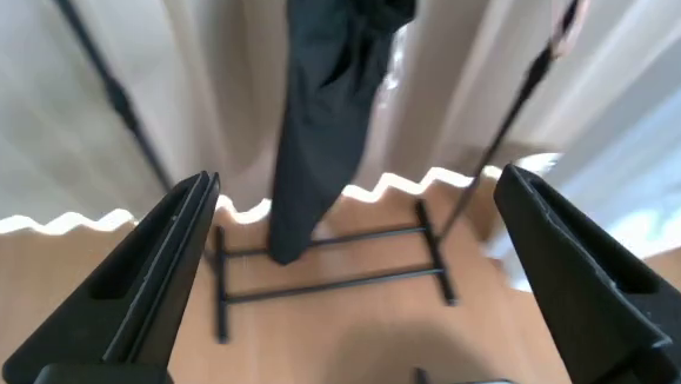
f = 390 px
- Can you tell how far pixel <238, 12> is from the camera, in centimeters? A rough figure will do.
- 79 centimeters
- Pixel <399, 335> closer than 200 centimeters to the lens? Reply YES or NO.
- YES
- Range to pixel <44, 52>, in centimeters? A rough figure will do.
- 81 centimeters
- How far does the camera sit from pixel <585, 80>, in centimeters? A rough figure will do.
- 116 centimeters
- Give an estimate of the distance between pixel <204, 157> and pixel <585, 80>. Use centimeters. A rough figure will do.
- 116 centimeters
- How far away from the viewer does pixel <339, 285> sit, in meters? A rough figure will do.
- 1.31 meters
